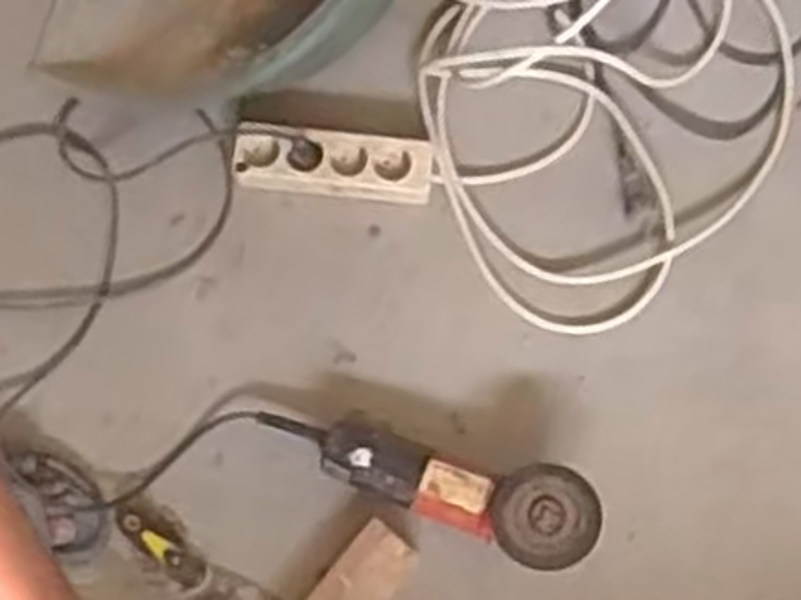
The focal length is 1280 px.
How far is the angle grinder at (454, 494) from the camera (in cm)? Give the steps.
Edges: (323, 463), (603, 527)
True span ≈ 27.6 cm
Span in the image = √((603 − 323)² + (527 − 463)²) = 287 px
Depth = focal length × true span / span in the image = 1280 × 27.6 / 287 = 123.1 cm
